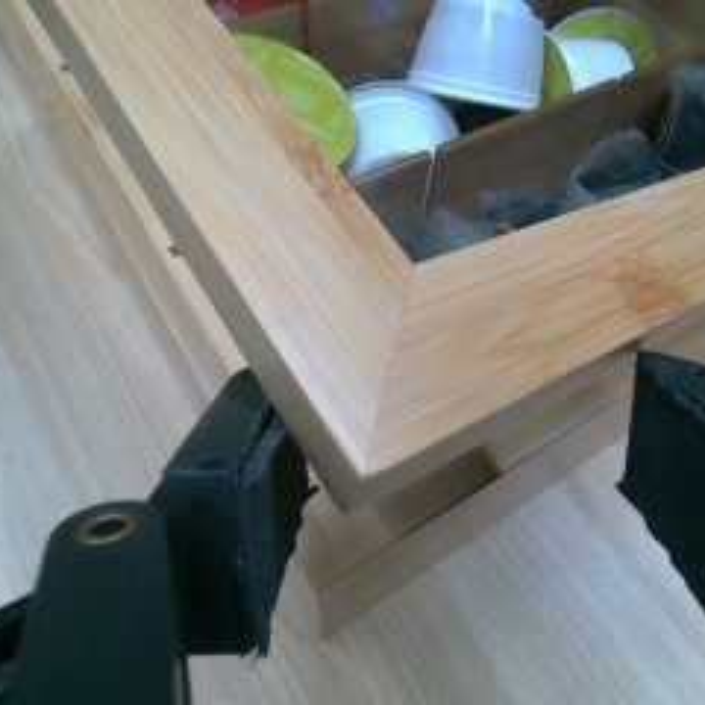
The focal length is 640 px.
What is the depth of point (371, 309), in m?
0.083
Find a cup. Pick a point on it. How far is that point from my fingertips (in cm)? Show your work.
Where the fingertips would meet: pixel (463, 389), depth ~ 11.2 cm
Cup: pixel (480, 42), depth ~ 19.9 cm
Ahead = object depth - fingertip depth = 19.9 - 11.2 = 8.7 cm
Right of the fingertips ~ 1.2 cm
Down from the fingertips ~ -10.3 cm
Distance = sqrt(ahead**2 + right**2 + down**2) = sqrt(8.7**2 + 1.2**2 + (-10.3)**2) = 13.5 cm
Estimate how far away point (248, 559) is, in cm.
7.0
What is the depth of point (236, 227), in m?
0.085
